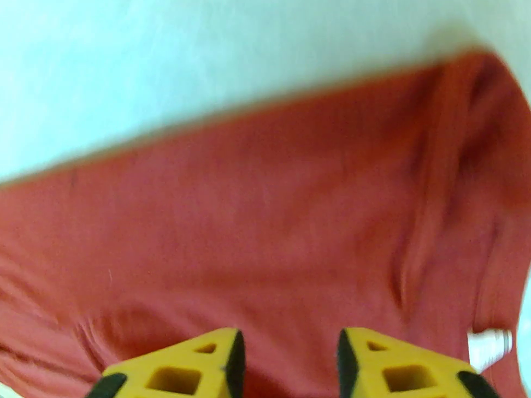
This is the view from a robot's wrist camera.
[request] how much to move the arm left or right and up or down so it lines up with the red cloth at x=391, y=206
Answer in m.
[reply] right 0.041 meters, up 0.000 meters
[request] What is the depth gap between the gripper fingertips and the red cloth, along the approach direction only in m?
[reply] 0.056 meters
